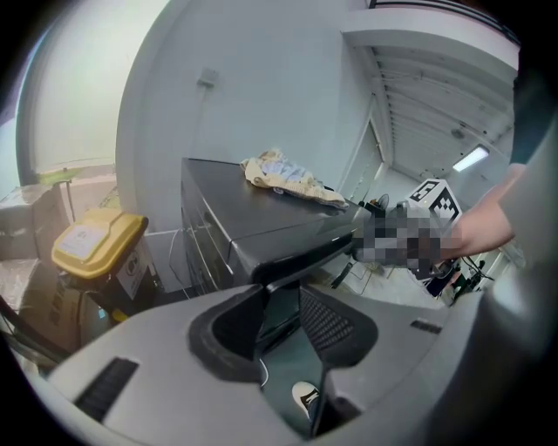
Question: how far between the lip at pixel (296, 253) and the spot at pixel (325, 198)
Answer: 22.3 centimetres.

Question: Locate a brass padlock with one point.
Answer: I don't see any brass padlock in this image.

